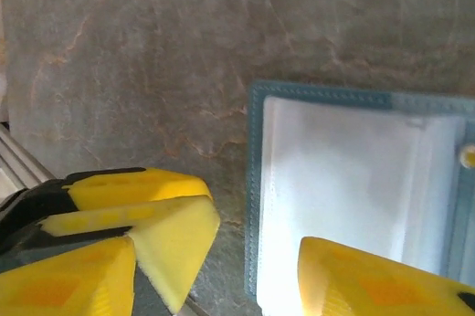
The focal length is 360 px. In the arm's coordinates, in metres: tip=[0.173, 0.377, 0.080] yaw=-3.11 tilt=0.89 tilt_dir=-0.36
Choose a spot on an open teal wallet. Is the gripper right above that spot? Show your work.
Open teal wallet: pixel (350, 178)
Spot straight below the gripper: (321, 206)
Offset right in the image ~ 0.009 m
Offset up in the image ~ 0.013 m
Image right, in the arm's axes = (cos(yaw), sin(yaw)) = (cos(-3.11), sin(-3.11)) = (-1.000, -0.032)
Image up, in the arm's axes = (-sin(yaw), cos(yaw)) = (0.032, -1.000)
Move = offset right * image right + offset up * image up = 0.009 * (-1.000, -0.032) + 0.013 * (0.032, -1.000) = (-0.009, -0.013) m
Goal = tip + move = (0.173, 0.377) + (-0.009, -0.013) = (0.164, 0.364) m
Length of the move = sqrt((-0.009)**2 + (-0.013)**2) = 0.016 m
Lined up (within 0.02 m)? 0.016 < 0.02, so yes
